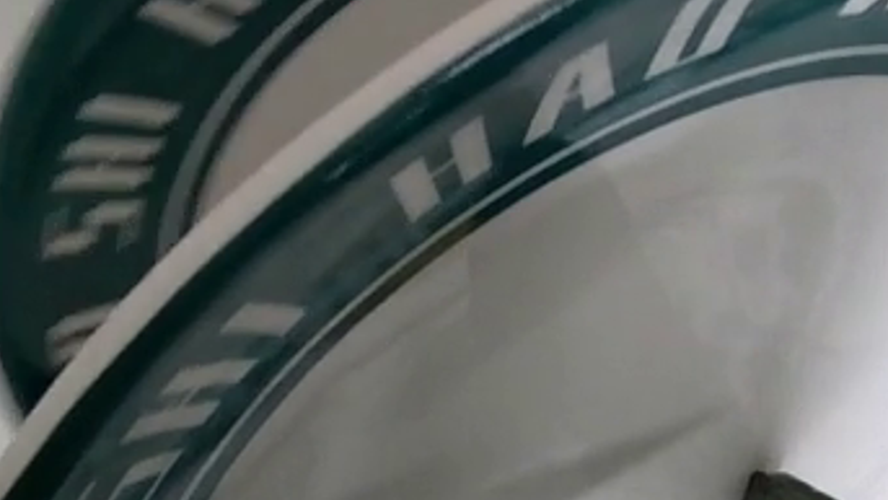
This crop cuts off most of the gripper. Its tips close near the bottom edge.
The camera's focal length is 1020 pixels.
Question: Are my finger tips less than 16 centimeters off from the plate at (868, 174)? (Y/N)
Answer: Y

